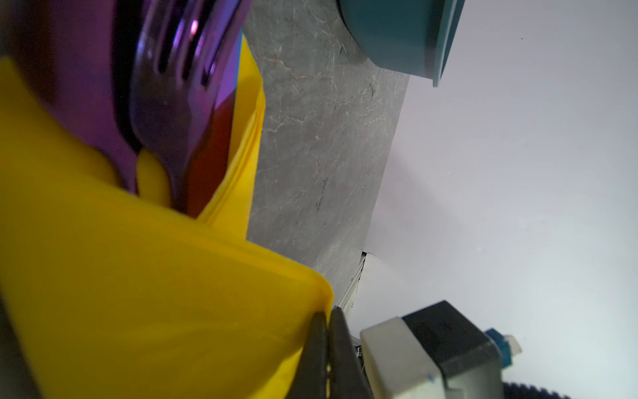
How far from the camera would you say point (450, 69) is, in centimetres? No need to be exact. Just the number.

49

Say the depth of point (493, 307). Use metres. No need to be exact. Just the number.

0.54

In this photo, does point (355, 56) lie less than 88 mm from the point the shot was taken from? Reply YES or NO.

NO

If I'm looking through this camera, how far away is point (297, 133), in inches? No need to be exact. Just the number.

5

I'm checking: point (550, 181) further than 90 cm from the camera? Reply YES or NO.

NO

